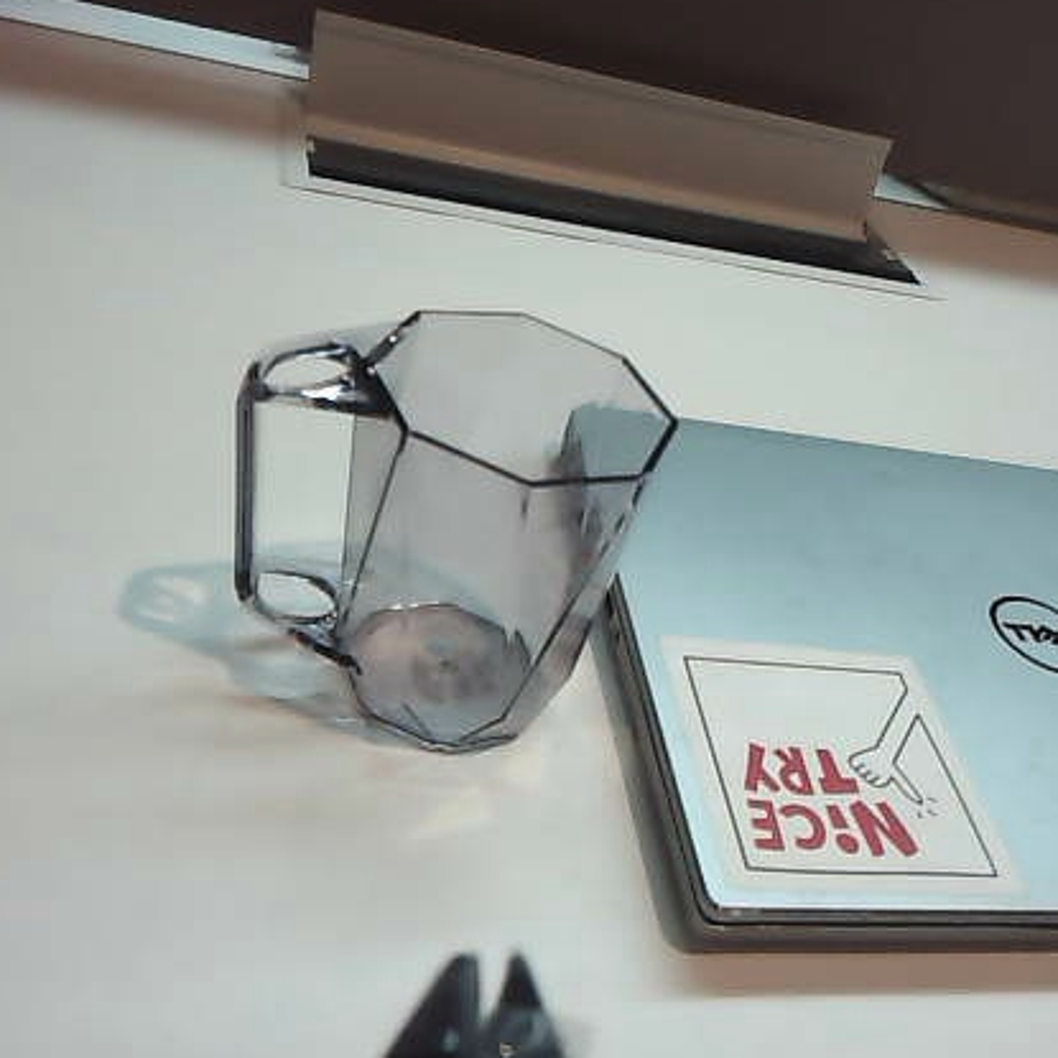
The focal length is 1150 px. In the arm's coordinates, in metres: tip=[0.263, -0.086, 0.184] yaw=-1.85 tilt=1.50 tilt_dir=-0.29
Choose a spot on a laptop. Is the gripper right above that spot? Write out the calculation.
Laptop: pixel (1041, 689)
Spot straight below the gripper: below the image
Offset right in the image ≈ 0.192 m
Offset up in the image ≈ 0.243 m
Image right, in the arm's axes = (cos(yaw), sin(yaw)) = (cos(-1.85), sin(-1.85)) = (-0.276, -0.961)
Image up, in the arm's axes = (-sin(yaw), cos(yaw)) = (0.961, -0.276)
Move = offset right * image right + offset up * image up = 0.192 * (-0.276, -0.961) + 0.243 * (0.961, -0.276) = (0.181, -0.252) m
New position = tip + move = (0.263, -0.086) + (0.181, -0.252) = (0.444, -0.338) m
Distance to move = sqrt(0.181^2 + (-0.252)^2) = 0.310 m
Lined up (within 0.02 m)? 0.310 >= 0.02, so no
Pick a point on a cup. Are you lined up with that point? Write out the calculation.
Cup: pixel (467, 536)
Spot straight below the gripper: below the image
Offset right in the image ≈ -0.008 m
Offset up in the image ≈ 0.169 m
Image right, in the arm's axes = (cos(yaw), sin(yaw)) = (cos(-1.85), sin(-1.85)) = (-0.276, -0.961)
Image up, in the arm's axes = (-sin(yaw), cos(yaw)) = (0.961, -0.276)
Move = offset right * image right + offset up * image up = -0.008 * (-0.276, -0.961) + 0.169 * (0.961, -0.276) = (0.165, -0.039) m
New position = tip + move = (0.263, -0.086) + (0.165, -0.039) = (0.428, -0.125) m
Distance to move = sqrt(0.165^2 + (-0.039)^2) = 0.170 m
Lined up (within 0.02 m)? 0.170 >= 0.02, so no
